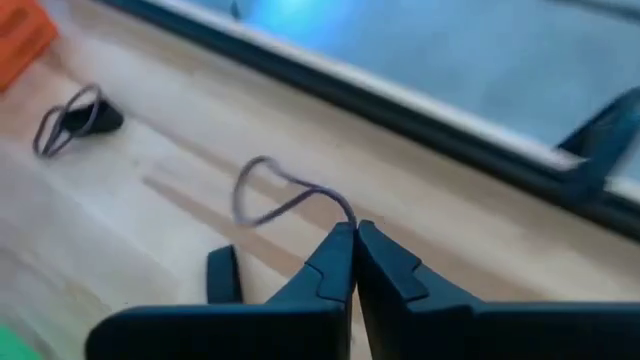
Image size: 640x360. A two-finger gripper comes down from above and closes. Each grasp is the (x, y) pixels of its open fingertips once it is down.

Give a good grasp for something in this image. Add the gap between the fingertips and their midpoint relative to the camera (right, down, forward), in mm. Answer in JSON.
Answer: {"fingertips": [[76, 157], [92, 96]], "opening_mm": 66, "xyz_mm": [-229, -52, 305]}

